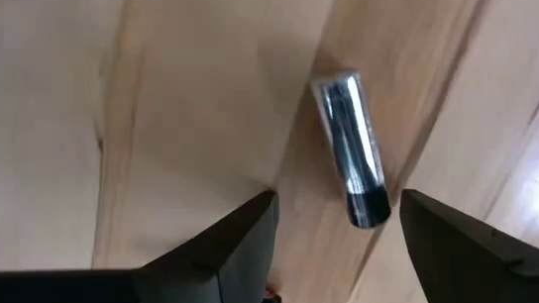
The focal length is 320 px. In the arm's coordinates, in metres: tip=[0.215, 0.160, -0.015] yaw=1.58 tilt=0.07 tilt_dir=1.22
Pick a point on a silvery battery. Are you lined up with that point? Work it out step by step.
Silvery battery: at (351, 162)
Spot straight below the gripper: (342, 203)
Offset right in the picture ≈ 0.000 m
Offset up in the picture ≈ 0.020 m
Picture right, in the arm's axes = (cos(yaw), sin(yaw)) = (cos(1.58), sin(1.58)) = (-0.009, 1.000)
Picture up, in the arm's axes = (-sin(yaw), cos(yaw)) = (-1.000, -0.009)
Move = offset right * picture right + offset up * picture up = 0.000 * (-0.009, 1.000) + 0.020 * (-1.000, -0.009) = (-0.020, 0.000) m
Goal = tip + move = (0.215, 0.160) + (-0.020, 0.000) = (0.195, 0.160) m
Length of the move = sqrt((-0.020)^2 + 0.000^2) = 0.02000 m
Lined up (within 0.02 m)? 0.02000 >= 0.02, so no
